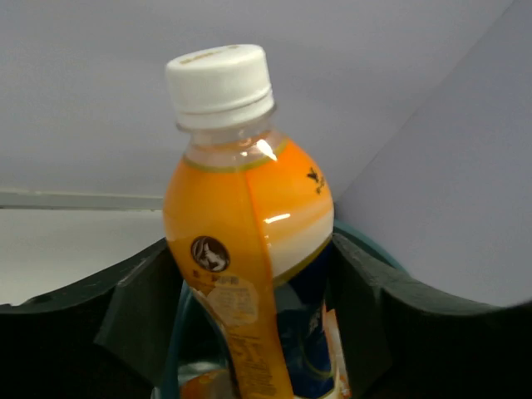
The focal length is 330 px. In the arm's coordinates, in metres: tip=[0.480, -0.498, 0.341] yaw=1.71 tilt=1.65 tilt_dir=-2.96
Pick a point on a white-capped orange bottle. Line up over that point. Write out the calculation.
White-capped orange bottle: pixel (248, 203)
Spot straight below the gripper: (255, 239)
Gap right in the picture ≈ -0.019 m
Gap up in the picture ≈ -0.020 m (measured parallel to the ground, though from here the point appears above the landing spot)
Picture right, in the arm's axes = (cos(yaw), sin(yaw)) = (cos(1.71), sin(1.71)) = (-0.139, 0.990)
Picture up, in the arm's axes = (-sin(yaw), cos(yaw)) = (-0.990, -0.139)
Move = gap right * picture right + gap up * picture up = -0.019 * (-0.139, 0.990) + (-0.020) * (-0.990, -0.139) = (0.022, -0.016) m
Goal = tip + move = (0.480, -0.498) + (0.022, -0.016) = (0.502, -0.514) m
Distance to move = sqrt(0.022^2 + (-0.016)^2) = 0.027 m
Already lined up (within 0.02 m)? 0.027 >= 0.02, so no
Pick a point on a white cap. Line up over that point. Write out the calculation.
White cap: pixel (219, 86)
Spot straight below the gripper: (255, 239)
Gap right in the picture ≈ -0.038 m
Gap up in the picture ≈ 0.000 m
Picture right, in the arm's axes = (cos(yaw), sin(yaw)) = (cos(1.71), sin(1.71)) = (-0.139, 0.990)
Picture up, in the arm's axes = (-sin(yaw), cos(yaw)) = (-0.990, -0.139)
Move = gap right * picture right + gap up * picture up = -0.038 * (-0.139, 0.990) + 0.000 * (-0.990, -0.139) = (0.005, -0.038) m
Goal = tip + move = (0.480, -0.498) + (0.005, -0.038) = (0.485, -0.536) m
Distance to move = sqrt(0.005^2 + (-0.038)^2) = 0.038 m
Already lined up (within 0.02 m)? 0.038 >= 0.02, so no
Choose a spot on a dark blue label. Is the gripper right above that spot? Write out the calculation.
Dark blue label: pixel (300, 295)
Spot straight below the gripper: (255, 239)
Gap right in the picture ≈ 0.010 m
Gap up in the picture ≈ -0.036 m
Picture right, in the arm's axes = (cos(yaw), sin(yaw)) = (cos(1.71), sin(1.71)) = (-0.139, 0.990)
Picture up, in the arm's axes = (-sin(yaw), cos(yaw)) = (-0.990, -0.139)
Move = gap right * picture right + gap up * picture up = 0.010 * (-0.139, 0.990) + (-0.036) * (-0.990, -0.139) = (0.034, 0.015) m
Goal = tip + move = (0.480, -0.498) + (0.034, 0.015) = (0.514, -0.483) m
Distance to move = sqrt(0.034^2 + 0.015^2) = 0.037 m
Lined up (within 0.02 m)? 0.037 >= 0.02, so no
